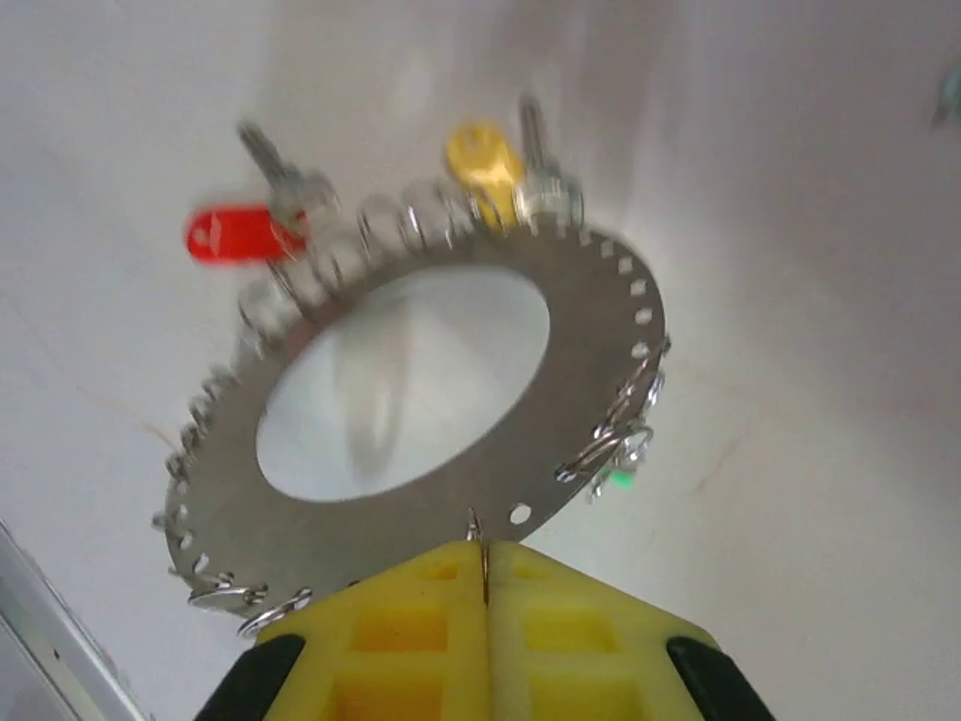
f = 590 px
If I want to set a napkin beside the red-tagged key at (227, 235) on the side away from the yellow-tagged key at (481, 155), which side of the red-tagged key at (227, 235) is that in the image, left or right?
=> left
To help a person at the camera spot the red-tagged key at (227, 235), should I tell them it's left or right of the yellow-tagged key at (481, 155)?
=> left
